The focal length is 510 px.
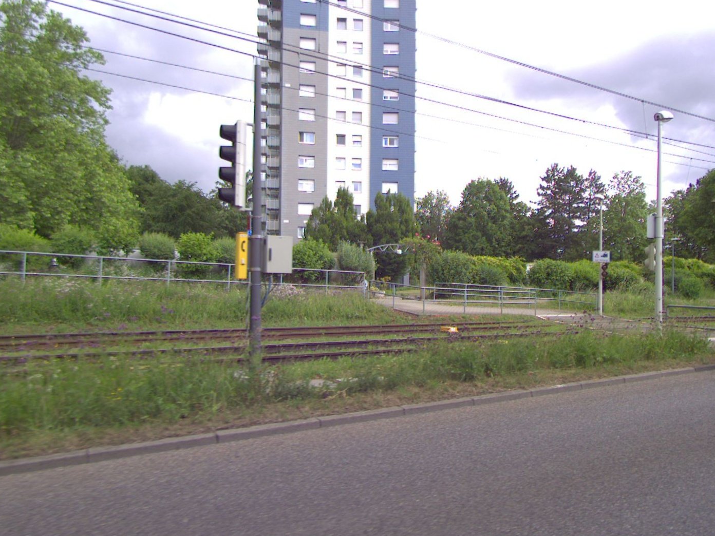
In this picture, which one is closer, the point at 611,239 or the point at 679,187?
the point at 611,239

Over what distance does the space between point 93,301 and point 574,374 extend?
11906mm

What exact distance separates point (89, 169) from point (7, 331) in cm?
2556

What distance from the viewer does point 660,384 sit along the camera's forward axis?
23.6 feet

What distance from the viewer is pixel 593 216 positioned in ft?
237

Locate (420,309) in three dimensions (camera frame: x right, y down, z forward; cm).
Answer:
(221, 139, 1770)

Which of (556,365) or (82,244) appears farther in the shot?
(82,244)

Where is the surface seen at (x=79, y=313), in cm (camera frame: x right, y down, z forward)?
(-721, 115, 1304)

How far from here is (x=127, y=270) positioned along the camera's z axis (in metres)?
18.8

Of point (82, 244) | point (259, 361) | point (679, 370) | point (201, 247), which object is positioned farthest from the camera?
point (201, 247)

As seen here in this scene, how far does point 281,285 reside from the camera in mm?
17047

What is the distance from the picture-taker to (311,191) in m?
61.4

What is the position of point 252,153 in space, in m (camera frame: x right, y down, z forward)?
(-1.40, -1.47, 6.78)

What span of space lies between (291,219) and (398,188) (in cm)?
1511

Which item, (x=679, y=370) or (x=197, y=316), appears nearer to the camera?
(x=679, y=370)

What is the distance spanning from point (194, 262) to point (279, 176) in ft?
138

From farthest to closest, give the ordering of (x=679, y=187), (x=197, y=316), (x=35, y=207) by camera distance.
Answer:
(x=679, y=187), (x=35, y=207), (x=197, y=316)

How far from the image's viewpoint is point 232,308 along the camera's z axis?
15182 millimetres

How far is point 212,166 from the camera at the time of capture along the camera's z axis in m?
6.52

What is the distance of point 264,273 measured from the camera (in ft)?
22.6

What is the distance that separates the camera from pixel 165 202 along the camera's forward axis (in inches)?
2975

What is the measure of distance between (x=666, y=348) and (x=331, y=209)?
42.0 m

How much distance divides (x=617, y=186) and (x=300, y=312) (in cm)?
6569
